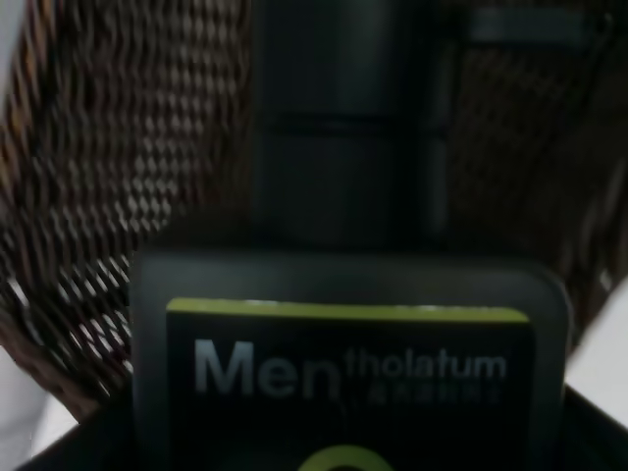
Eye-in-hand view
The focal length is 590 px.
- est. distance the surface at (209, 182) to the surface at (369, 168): 21.4 cm
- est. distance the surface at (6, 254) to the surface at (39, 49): 8.1 cm
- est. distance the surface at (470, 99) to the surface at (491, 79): 1.0 cm
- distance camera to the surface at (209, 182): 28.6 cm
